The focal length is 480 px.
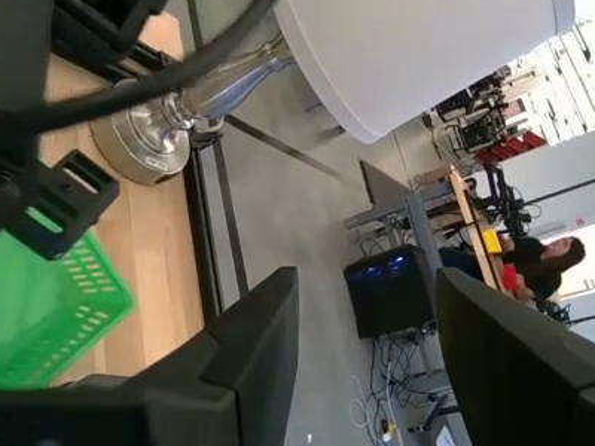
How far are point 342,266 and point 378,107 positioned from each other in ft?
9.247

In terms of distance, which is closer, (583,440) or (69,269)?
(583,440)

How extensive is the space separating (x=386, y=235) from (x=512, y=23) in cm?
336.3

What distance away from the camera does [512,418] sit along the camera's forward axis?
0.072 meters

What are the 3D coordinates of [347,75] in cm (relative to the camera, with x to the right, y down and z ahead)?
(4.2, -12.5, 40.3)

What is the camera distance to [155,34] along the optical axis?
2.302ft

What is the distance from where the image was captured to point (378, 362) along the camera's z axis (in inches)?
124.91

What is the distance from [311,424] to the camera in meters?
2.318

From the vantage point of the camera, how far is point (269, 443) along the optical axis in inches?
3.15

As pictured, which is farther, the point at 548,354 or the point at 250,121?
the point at 250,121

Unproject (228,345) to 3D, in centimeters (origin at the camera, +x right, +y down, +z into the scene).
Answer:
(-1.0, 1.7, 6.8)

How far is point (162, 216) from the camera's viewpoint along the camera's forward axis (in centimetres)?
59.6

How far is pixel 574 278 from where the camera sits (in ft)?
12.766

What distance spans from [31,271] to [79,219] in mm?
214

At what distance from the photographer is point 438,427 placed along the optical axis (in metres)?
3.296

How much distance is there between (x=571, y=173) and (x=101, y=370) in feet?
15.318

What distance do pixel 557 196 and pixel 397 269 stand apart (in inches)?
81.69

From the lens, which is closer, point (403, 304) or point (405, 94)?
point (405, 94)

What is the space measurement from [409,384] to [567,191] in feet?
7.435

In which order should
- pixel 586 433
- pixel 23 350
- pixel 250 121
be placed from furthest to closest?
pixel 250 121 > pixel 23 350 > pixel 586 433

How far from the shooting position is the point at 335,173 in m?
3.654

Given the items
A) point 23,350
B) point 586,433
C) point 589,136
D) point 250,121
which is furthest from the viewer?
point 589,136

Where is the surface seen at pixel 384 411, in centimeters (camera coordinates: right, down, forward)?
(54.6, 117.6, 301.4)
